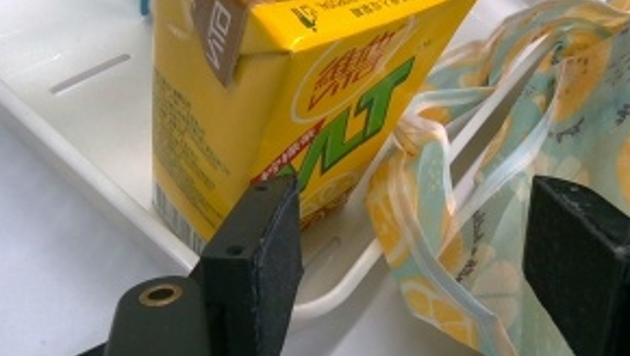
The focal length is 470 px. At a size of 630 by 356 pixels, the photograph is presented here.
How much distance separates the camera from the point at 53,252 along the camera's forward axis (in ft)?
0.540

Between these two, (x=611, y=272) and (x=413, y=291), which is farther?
(x=413, y=291)

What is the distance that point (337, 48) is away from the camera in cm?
9.2

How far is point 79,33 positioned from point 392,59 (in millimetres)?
157

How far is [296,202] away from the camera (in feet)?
0.326

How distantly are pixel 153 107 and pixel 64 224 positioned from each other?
6.6 cm

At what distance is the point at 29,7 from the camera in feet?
0.711

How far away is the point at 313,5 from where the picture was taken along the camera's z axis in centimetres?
9.2

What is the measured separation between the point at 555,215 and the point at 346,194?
0.104 m

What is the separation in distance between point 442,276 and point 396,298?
0.065 meters

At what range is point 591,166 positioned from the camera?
6.28 inches

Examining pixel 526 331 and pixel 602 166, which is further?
pixel 602 166

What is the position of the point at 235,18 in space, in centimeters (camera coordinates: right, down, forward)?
(-1.4, -2.9, 9.0)

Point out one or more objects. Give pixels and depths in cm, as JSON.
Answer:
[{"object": "cloth bag", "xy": [472, 161], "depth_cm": 18.8}, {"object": "white tray", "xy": [40, 64], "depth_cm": 20.2}, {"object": "yellow juice carton", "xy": [287, 85], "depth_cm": 9.2}]

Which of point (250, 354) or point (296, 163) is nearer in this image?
point (250, 354)

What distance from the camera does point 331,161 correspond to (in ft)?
0.484

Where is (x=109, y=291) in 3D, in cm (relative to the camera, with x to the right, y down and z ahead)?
(-6.7, 3.8, 16.2)

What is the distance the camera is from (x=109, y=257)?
0.550ft
